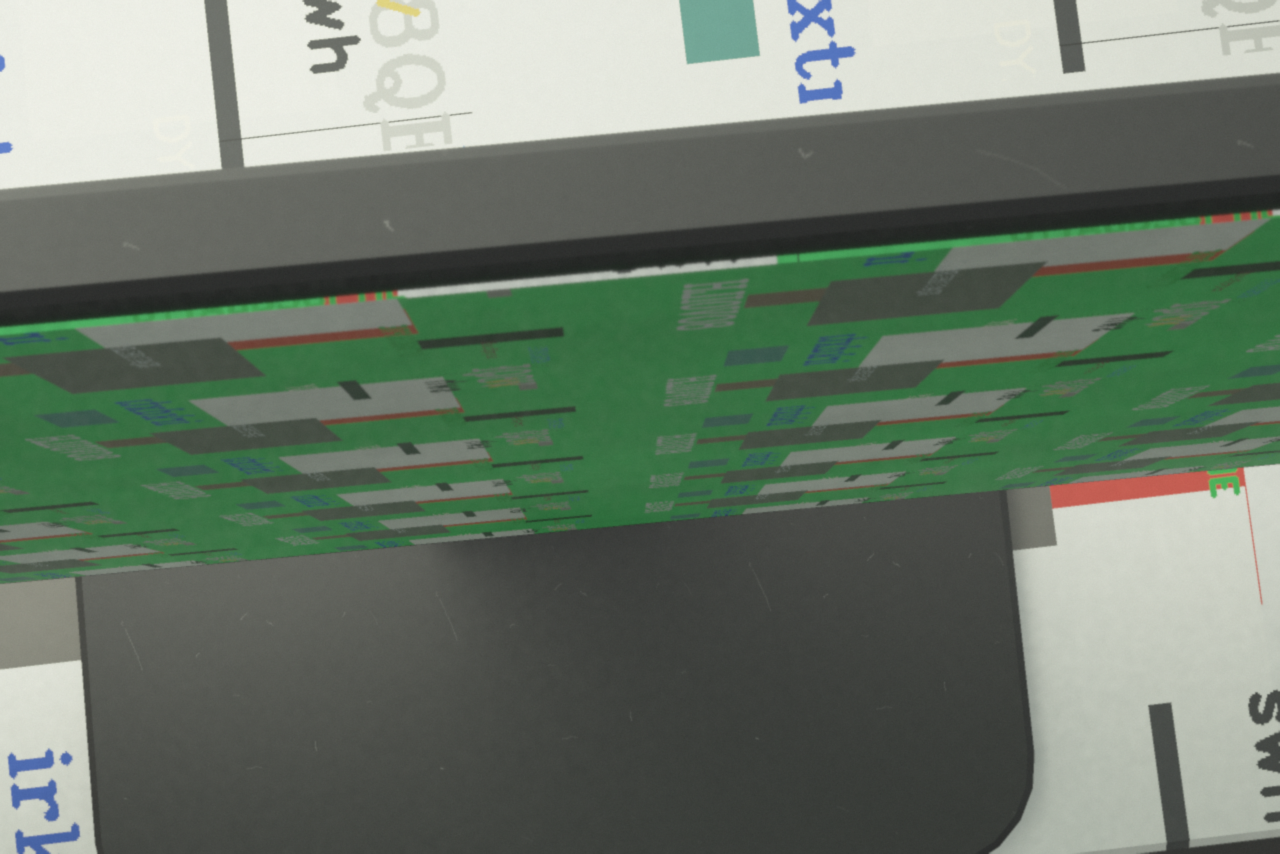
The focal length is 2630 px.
> How far away does the point at x=193, y=667 sit from the point where this was shot (m)?
0.613 m
> How far into the scene is the point at x=345, y=575, counting from the camera (m)?
0.616 m
> how far away is the point at x=345, y=575 from the point at x=249, y=586
Measure in m.
0.023 m
> Of the point at x=1127, y=465 and the point at x=157, y=110, which is a longer way from the camera?
The point at x=157, y=110
> farther from camera: the point at x=249, y=586 or the point at x=501, y=513?
The point at x=249, y=586
